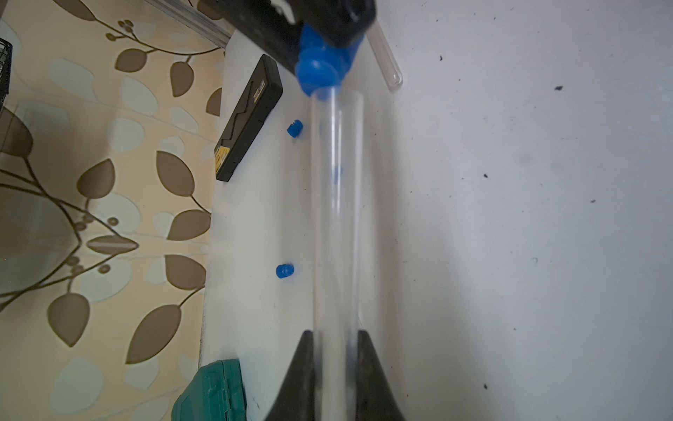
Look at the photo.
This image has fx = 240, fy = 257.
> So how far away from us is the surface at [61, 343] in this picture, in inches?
15.9
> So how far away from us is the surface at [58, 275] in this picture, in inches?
16.4
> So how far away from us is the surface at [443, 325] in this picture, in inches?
6.5
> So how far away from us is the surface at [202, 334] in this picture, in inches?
19.9
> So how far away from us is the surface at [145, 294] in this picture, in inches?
19.4
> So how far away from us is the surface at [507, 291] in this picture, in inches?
5.6
